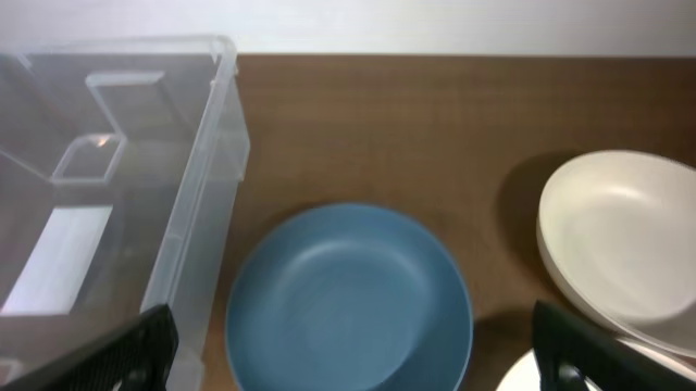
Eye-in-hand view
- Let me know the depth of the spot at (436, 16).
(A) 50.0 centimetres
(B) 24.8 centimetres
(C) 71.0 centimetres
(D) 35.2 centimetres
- A
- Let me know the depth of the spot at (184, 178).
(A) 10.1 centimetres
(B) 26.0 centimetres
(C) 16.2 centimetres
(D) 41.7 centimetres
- B
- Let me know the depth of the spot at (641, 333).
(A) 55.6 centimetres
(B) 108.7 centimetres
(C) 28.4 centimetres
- C
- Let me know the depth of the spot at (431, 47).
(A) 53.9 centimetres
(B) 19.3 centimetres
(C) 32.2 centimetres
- A
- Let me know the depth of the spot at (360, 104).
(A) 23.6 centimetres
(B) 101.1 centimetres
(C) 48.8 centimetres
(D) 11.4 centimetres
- C
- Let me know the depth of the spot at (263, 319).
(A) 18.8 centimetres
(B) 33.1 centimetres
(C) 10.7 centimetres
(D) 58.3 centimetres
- B
